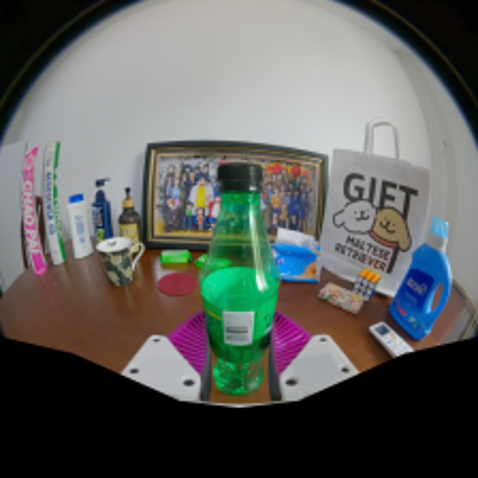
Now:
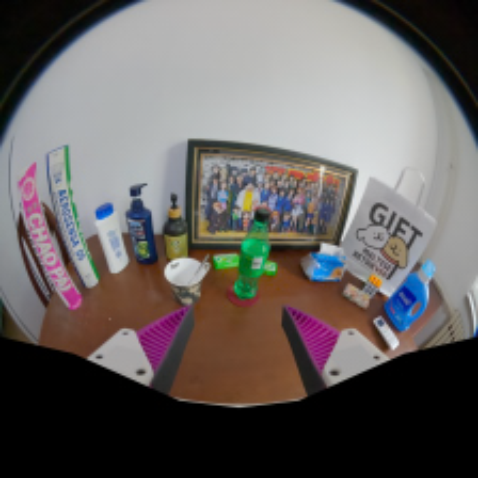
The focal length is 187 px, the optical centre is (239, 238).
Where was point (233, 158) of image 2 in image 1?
[187, 157]
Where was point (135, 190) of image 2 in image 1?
[100, 183]
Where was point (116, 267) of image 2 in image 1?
[79, 252]
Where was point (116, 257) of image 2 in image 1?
[79, 241]
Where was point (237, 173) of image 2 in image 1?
[190, 170]
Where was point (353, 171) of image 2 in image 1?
[322, 158]
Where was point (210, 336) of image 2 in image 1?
[116, 311]
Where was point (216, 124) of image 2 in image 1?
[175, 132]
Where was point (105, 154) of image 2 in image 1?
[92, 164]
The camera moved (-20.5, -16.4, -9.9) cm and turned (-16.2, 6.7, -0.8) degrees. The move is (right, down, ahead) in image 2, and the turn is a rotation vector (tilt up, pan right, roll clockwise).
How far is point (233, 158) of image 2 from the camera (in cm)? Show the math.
Same point in image 1: (187, 157)
Lens distortion: too large to triangulate
Depth ~ 53.1 cm
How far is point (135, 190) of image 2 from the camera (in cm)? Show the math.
Same point in image 1: (100, 183)
Lens distortion: too large to triangulate
Depth ~ 40.9 cm
